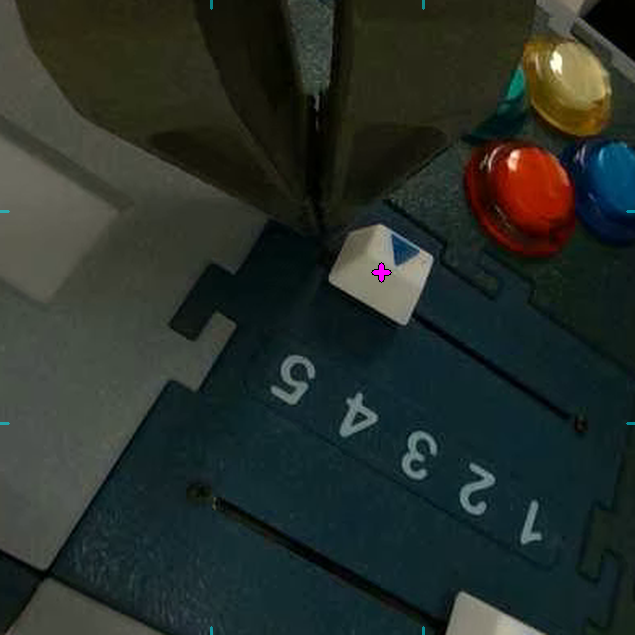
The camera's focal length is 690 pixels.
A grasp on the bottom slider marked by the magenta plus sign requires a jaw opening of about 0.02 m.
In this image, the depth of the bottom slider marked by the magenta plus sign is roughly 0.14 m.
